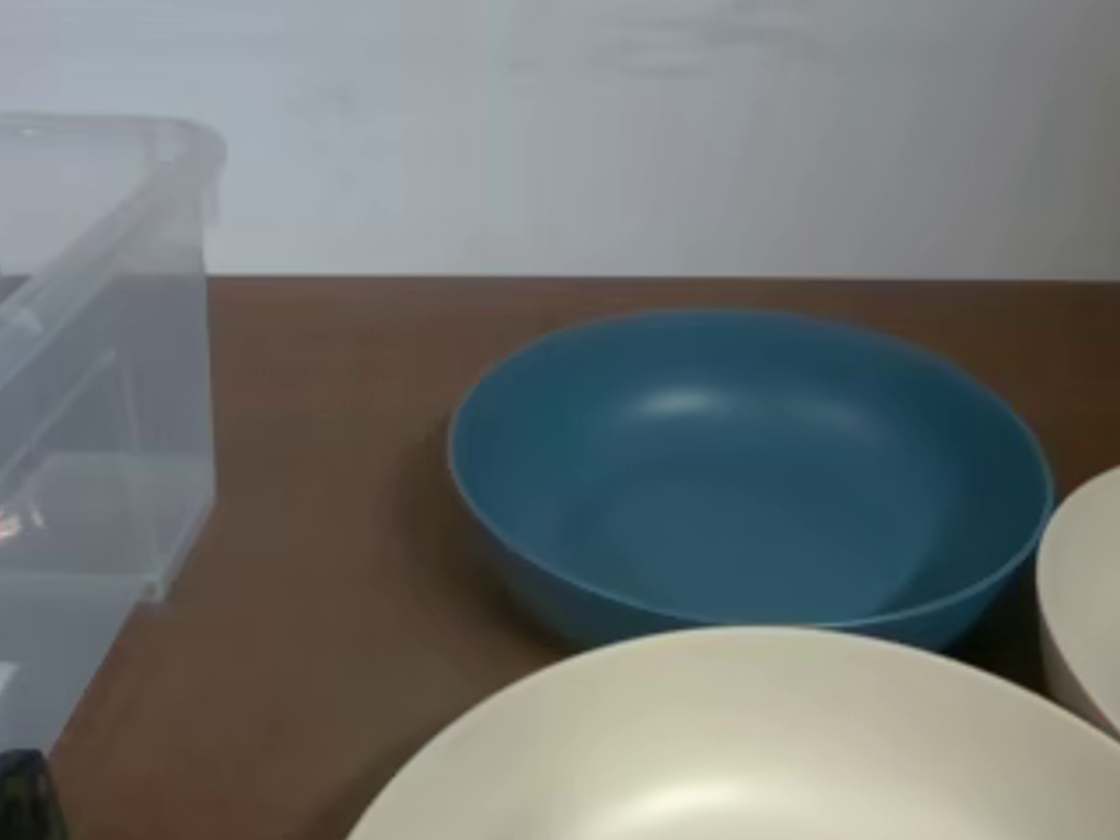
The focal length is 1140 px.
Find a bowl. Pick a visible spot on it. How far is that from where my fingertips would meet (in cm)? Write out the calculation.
Where the fingertips would meet: pixel (607, 812), depth: about 9.5 cm
Bowl: pixel (733, 467), depth: about 45.1 cm
Ahead = object depth - fingertip depth = 45.1 - 9.5 = 35.6 cm
Right of the fingertips: about 4.9 cm
Down from the fingertips: about -0.6 cm
Total distance = sqrt(ahead^2 + right^2 + down^2) = sqrt(35.6^2 + 4.9^2 + (-0.6)^2) = 35.9 cm
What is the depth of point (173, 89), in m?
0.571
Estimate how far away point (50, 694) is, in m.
0.322
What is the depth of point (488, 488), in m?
0.388
